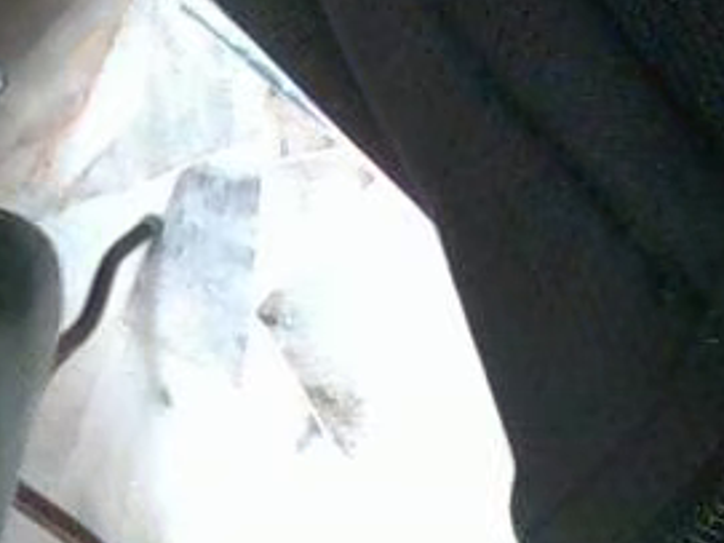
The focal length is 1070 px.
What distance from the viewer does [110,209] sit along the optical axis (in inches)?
46.51

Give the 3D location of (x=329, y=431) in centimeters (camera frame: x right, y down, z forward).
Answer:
(-2.7, 13.3, 90.1)

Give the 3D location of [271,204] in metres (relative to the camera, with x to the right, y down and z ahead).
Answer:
(-0.087, -0.063, 1.016)

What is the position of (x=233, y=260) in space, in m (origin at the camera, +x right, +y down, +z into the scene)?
(-0.123, -0.010, 1.024)

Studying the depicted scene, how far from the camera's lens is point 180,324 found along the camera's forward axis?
1.044 m

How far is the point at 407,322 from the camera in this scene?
887 millimetres

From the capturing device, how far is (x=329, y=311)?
0.936 meters

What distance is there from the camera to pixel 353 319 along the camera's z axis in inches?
36.12

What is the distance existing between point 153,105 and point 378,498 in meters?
0.553

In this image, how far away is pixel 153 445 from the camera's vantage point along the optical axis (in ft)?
3.346

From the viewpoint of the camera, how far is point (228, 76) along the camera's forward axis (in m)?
1.123

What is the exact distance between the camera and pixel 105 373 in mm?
1093

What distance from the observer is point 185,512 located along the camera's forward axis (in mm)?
972
